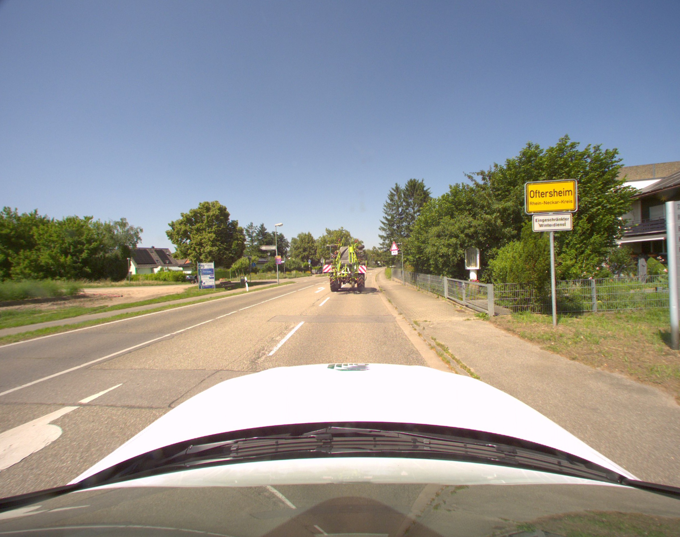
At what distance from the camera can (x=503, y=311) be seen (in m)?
7.47

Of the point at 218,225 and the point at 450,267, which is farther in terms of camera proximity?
the point at 218,225

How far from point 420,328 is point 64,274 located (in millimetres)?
57423

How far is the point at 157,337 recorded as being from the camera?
6031mm

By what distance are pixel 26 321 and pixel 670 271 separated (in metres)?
21.0

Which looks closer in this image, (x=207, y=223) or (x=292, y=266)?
(x=207, y=223)

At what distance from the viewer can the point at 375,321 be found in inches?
289

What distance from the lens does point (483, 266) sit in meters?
10.7

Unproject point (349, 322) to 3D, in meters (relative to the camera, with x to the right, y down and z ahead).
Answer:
(0.14, 1.57, 7.26)

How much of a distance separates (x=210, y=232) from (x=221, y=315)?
21.7 m

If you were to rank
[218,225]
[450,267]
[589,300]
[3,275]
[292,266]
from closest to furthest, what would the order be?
[589,300], [450,267], [218,225], [3,275], [292,266]

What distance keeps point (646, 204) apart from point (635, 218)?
126 centimetres

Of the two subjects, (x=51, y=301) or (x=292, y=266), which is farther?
(x=292, y=266)

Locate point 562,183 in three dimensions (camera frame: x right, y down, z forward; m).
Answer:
(4.57, -1.73, 5.35)

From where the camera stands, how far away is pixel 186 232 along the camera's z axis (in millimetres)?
26469

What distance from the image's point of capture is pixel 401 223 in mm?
56654

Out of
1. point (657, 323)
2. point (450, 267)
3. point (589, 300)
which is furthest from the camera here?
point (450, 267)

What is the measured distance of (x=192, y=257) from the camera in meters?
26.0

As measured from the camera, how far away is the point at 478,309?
7751 mm

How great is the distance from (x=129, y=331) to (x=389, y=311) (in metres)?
7.66

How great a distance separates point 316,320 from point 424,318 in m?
3.19

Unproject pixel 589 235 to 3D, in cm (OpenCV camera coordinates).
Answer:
(934, -117, 972)

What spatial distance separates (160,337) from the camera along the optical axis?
6.06 meters
